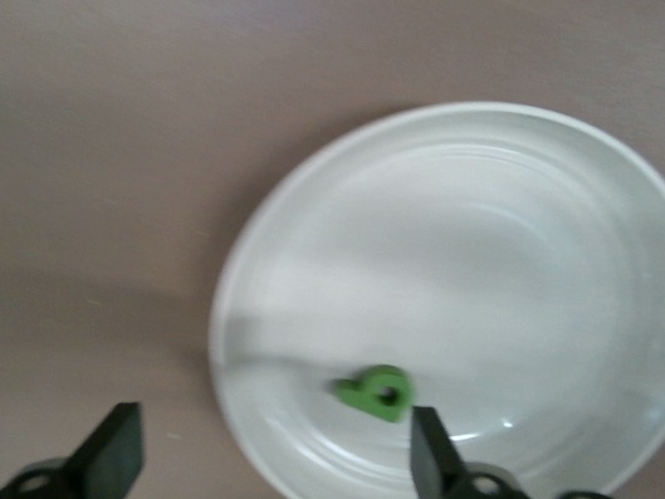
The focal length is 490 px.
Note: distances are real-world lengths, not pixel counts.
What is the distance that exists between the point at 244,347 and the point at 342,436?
0.223 feet

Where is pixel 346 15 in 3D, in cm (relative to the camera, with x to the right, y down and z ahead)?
(0.5, -9.0, 18.5)

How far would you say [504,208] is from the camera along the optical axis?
0.20 m

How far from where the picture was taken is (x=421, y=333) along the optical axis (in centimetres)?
21.9

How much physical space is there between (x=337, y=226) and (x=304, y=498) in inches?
5.03

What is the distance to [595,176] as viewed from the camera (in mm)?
188

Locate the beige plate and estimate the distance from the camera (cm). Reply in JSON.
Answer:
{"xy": [610, 268], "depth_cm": 20.6}

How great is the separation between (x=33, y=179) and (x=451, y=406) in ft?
0.69

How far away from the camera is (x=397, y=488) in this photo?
237 millimetres

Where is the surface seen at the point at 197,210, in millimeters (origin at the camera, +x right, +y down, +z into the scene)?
(-57, -17, 205)

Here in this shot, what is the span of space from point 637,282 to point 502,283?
0.05 meters

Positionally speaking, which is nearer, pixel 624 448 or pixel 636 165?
pixel 636 165

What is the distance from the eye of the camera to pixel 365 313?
0.21 m

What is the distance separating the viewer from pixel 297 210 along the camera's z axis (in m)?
0.19

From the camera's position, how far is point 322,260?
20.5cm

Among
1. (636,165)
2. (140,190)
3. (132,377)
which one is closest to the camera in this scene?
(636,165)

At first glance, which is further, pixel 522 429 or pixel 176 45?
pixel 522 429

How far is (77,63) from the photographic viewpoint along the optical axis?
0.611 ft
